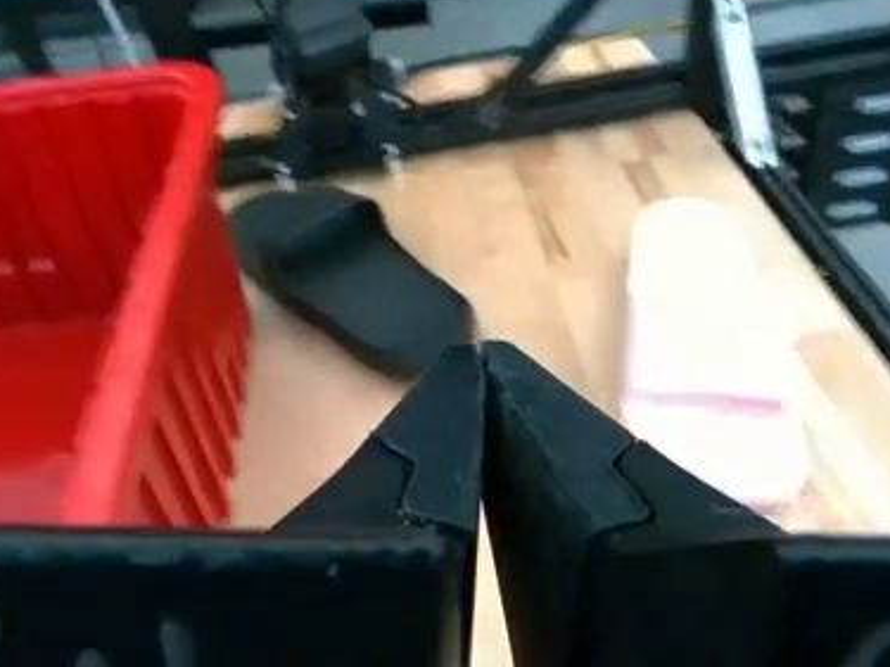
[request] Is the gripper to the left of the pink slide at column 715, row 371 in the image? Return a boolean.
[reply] True
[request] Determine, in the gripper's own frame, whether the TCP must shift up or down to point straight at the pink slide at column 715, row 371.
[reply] Down.
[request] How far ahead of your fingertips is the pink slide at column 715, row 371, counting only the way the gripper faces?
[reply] 0.300 m.
